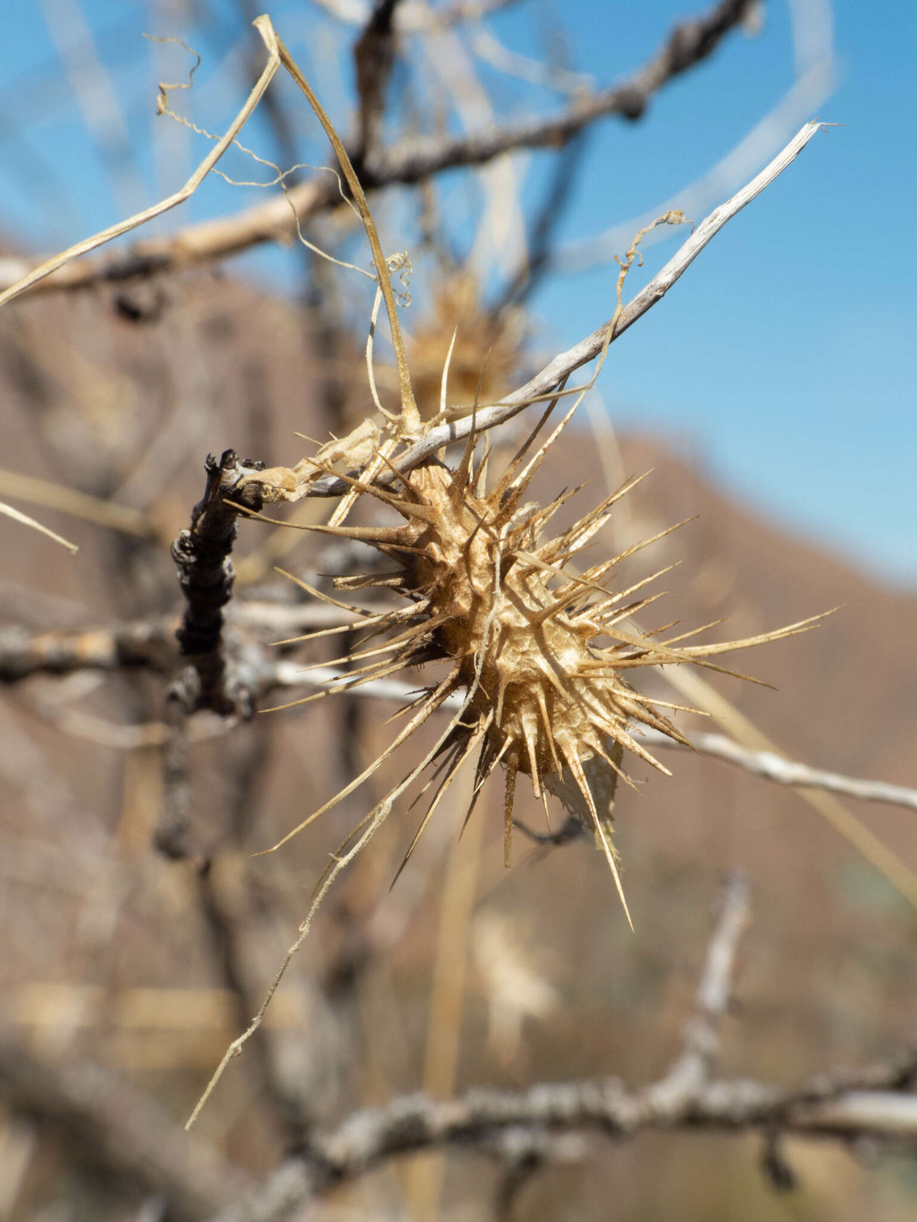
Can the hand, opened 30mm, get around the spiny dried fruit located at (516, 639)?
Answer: No.
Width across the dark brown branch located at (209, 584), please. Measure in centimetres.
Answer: About 0.5cm.
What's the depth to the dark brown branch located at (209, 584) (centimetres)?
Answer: About 10.6cm.
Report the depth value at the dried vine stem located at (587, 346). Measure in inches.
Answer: About 3.3in.
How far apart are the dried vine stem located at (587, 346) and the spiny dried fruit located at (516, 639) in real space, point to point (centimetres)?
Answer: About 2.6cm.
